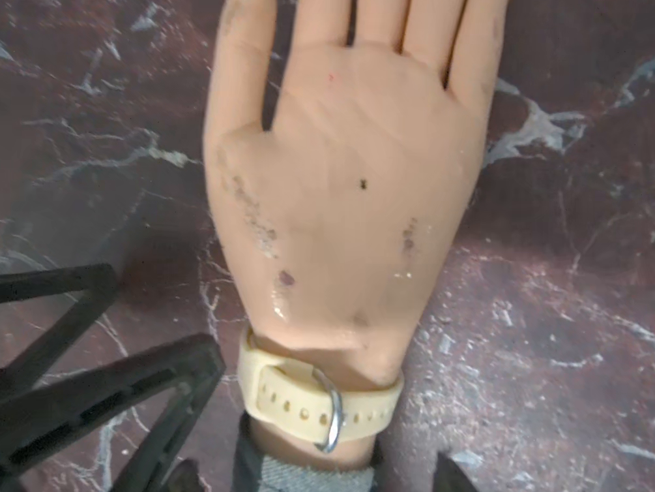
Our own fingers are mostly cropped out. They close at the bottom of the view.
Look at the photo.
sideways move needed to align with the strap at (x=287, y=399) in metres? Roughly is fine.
left by 0.01 metres
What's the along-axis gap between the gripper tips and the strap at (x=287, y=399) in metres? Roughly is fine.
0.04 metres
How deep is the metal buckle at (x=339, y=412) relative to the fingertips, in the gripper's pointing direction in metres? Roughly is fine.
0.04 metres
